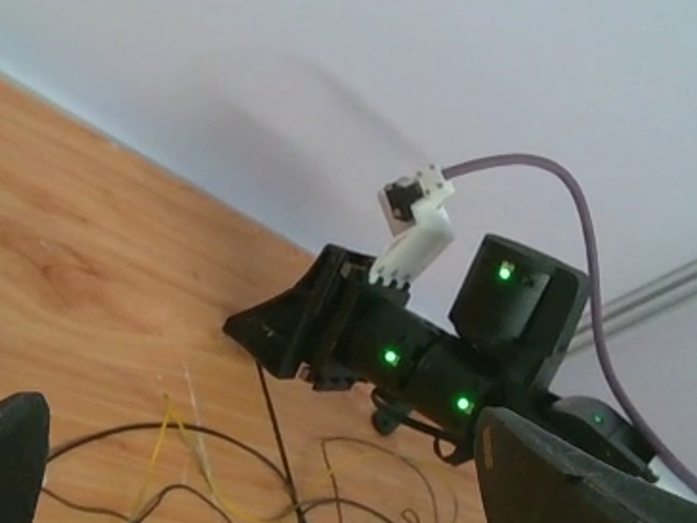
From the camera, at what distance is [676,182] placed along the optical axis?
2.723 feet

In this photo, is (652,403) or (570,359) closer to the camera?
(652,403)

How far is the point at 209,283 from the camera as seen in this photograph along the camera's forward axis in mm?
587

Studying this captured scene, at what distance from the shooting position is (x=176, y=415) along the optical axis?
0.48 m

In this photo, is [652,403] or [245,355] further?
[652,403]

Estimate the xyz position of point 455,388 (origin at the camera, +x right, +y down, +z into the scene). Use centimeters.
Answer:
(6.4, 7.8, 46.0)

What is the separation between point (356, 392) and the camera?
0.68 m

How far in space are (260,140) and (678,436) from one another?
2.049 ft

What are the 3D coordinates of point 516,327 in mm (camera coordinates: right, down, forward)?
(97, 39, 447)

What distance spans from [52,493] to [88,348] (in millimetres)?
104

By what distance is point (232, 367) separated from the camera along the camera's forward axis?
21.83 inches

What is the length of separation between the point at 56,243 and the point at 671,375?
0.77 metres

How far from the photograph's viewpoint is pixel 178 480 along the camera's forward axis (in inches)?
17.77

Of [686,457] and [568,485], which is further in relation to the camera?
[686,457]

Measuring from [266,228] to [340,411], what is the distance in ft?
0.62

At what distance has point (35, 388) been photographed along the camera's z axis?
15.75 inches

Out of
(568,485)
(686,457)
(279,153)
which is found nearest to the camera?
(568,485)

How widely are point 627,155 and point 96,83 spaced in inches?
20.13

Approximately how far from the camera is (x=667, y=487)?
42.6cm

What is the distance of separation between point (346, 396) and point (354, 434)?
38 millimetres

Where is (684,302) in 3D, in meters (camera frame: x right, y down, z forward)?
(0.416, 0.053, 0.977)

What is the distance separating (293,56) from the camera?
0.59 m

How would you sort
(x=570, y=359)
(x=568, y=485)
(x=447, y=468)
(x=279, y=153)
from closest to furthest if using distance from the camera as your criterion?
(x=568, y=485) → (x=279, y=153) → (x=447, y=468) → (x=570, y=359)
